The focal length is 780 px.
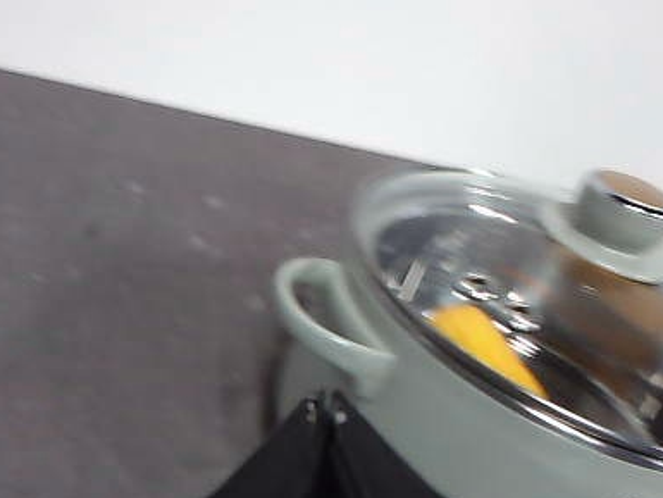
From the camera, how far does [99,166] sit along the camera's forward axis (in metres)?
0.644

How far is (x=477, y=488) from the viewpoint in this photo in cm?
30.6

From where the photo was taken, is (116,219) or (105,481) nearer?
(105,481)

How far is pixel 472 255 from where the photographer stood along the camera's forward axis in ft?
1.536

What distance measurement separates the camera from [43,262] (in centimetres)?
50.8

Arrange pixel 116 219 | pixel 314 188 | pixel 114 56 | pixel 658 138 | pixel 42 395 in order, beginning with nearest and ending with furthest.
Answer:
pixel 42 395 → pixel 116 219 → pixel 314 188 → pixel 114 56 → pixel 658 138

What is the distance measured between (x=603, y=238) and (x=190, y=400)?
0.238 m

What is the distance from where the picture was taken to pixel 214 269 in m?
0.562

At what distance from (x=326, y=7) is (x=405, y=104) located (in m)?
0.143

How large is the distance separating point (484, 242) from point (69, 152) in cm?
36.5

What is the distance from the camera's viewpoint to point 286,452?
10.5 centimetres

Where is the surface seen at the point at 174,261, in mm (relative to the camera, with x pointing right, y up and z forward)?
(-112, -9, 558)

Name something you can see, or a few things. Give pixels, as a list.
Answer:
- yellow corn [484, 345]

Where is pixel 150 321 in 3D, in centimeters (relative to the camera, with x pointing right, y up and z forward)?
(-11.4, -4.6, 49.1)

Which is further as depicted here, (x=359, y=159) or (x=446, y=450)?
(x=359, y=159)

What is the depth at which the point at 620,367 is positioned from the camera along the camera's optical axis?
0.457m

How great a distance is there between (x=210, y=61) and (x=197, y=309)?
1.228ft

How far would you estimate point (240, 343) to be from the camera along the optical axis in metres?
0.498
